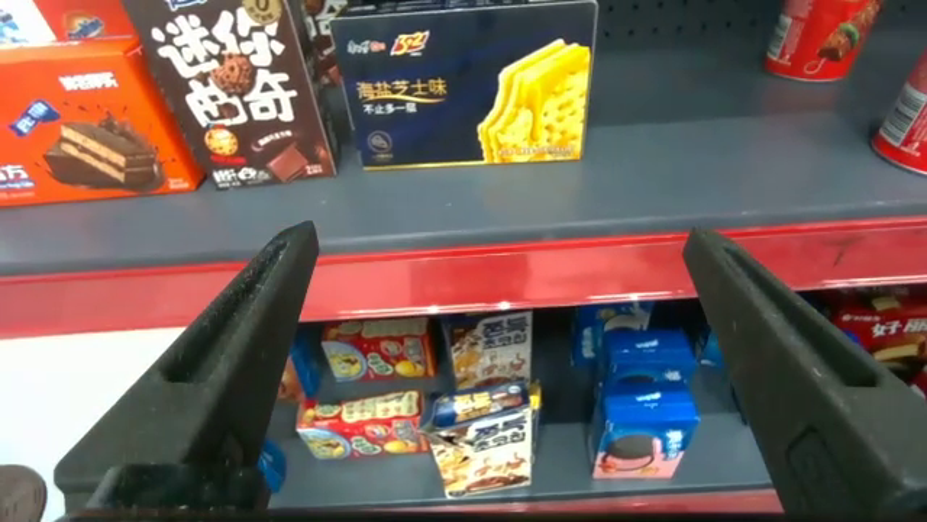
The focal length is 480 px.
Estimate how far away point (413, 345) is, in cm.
62.8
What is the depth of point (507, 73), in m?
0.299
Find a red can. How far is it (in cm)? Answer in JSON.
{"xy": [821, 29], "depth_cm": 38.9}
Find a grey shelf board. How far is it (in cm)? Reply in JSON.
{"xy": [729, 147], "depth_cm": 34.8}
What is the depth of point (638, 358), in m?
0.548
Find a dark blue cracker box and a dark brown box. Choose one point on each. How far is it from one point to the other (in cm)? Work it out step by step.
Dark blue cracker box: at (465, 70), depth ≈ 29.7 cm
Dark brown box: at (226, 45), depth ≈ 27.6 cm
Offset across the image ≈ 14.0 cm
Depth offset = 29.7 - 27.6 = 2.1 cm
Distance = sqrt(offset across the image^2 + depth offset^2) = sqrt(14.0^2 + 2.1^2) = 14.2 cm
